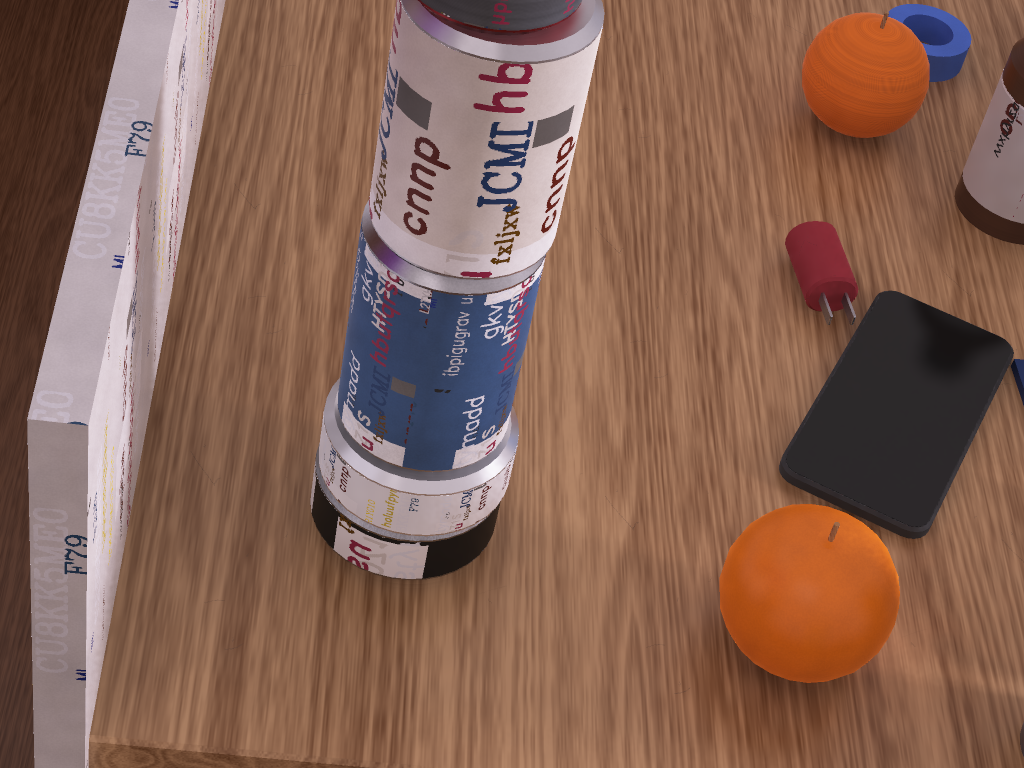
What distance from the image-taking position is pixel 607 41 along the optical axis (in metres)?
1.21

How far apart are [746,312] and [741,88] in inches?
7.79

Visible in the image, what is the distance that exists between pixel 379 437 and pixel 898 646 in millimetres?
261

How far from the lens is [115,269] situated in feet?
2.36

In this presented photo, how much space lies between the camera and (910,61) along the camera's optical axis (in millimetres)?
1135

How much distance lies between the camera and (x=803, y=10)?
1.26m

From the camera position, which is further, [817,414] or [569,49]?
[817,414]

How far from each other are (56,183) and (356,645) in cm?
141.8

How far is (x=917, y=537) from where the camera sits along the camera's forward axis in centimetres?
95.5

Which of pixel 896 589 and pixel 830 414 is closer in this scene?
pixel 896 589

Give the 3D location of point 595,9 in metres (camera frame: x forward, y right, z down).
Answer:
(0.713, 0.030, -0.133)

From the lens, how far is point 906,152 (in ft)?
3.85

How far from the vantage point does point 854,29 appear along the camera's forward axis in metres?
1.14

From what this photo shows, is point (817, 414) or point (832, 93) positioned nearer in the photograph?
point (817, 414)

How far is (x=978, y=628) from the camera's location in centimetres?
92.4

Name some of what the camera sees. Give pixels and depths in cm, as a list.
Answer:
- charger (822, 269): 105.0 cm

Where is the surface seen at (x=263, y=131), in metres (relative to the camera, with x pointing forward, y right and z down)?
(1.096, -0.136, -0.138)

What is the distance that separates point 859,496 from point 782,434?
0.06 metres
